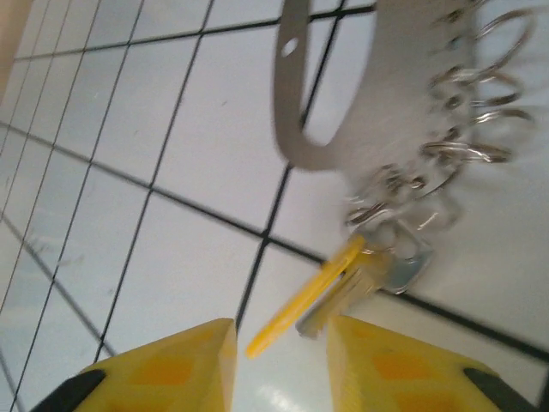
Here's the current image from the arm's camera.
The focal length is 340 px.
Distance of the keys located at column 310, row 296 from the lens?
12.3 centimeters.
Compute the lateral displacement of the keys located at column 310, row 296 from the center of the fingertips.
1.1 centimeters right.
